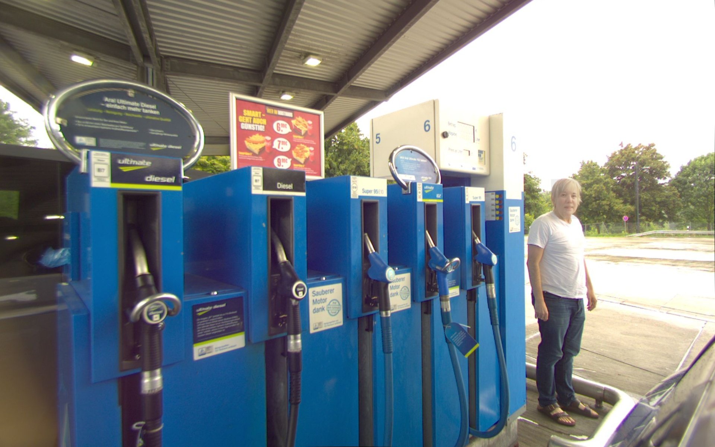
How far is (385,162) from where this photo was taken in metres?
1.87

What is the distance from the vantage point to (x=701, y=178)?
158 ft

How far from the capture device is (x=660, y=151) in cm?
4925

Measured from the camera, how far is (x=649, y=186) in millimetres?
49635

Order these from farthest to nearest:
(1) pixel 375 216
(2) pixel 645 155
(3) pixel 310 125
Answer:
(2) pixel 645 155
(1) pixel 375 216
(3) pixel 310 125

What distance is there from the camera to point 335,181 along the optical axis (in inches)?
69.2

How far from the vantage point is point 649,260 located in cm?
1447

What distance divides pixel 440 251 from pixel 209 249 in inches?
641

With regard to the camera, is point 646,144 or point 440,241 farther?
point 646,144

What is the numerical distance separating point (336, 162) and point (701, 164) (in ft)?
218

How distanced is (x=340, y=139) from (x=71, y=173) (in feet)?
4.72

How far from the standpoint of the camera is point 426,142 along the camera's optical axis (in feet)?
6.32

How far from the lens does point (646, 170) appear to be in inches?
1879

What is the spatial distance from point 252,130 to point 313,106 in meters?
0.31

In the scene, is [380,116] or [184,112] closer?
[184,112]

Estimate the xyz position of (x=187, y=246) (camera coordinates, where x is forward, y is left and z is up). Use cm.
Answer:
(227, 102, -16)

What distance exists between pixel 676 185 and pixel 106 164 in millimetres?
63621

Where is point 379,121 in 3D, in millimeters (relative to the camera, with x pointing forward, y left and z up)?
(2216, -159, 564)

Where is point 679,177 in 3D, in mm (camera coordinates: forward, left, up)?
(50861, -44935, 5517)

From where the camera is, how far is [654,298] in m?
7.15

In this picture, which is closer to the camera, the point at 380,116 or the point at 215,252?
the point at 380,116

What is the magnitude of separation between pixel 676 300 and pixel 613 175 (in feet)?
180

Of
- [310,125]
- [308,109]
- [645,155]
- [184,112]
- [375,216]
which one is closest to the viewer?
[184,112]
